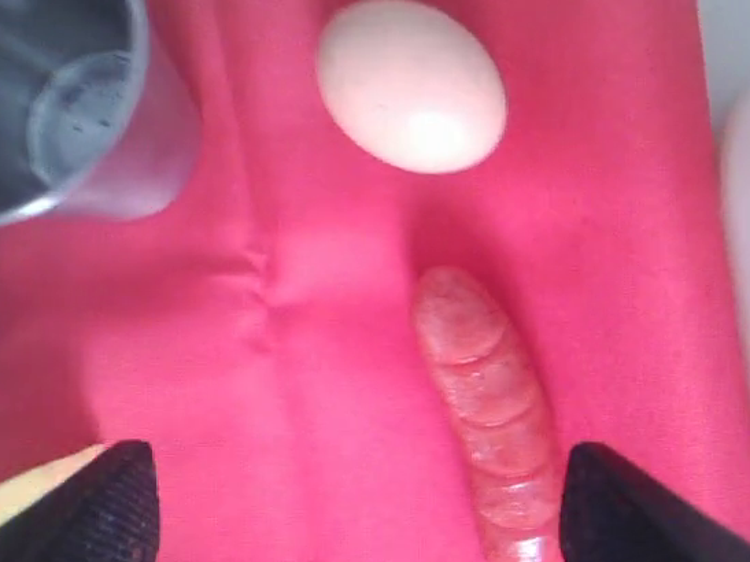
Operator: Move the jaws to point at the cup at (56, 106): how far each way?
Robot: left by 9.8cm and up by 5.6cm
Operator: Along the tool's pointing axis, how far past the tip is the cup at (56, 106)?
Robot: 13.0cm
